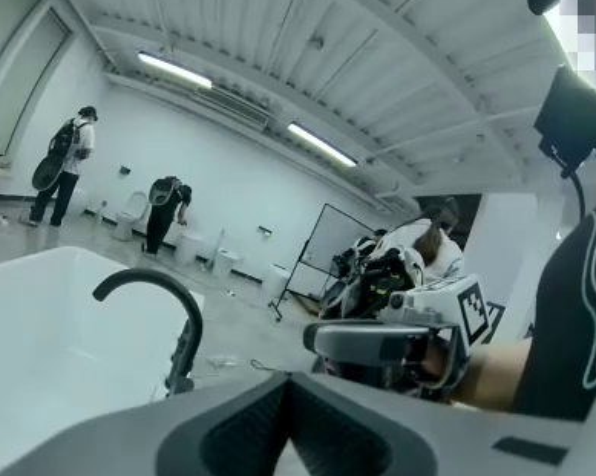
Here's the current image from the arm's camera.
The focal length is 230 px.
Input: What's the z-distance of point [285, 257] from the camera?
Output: 420 cm
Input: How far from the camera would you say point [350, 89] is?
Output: 223 cm
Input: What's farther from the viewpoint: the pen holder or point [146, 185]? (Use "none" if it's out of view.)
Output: none
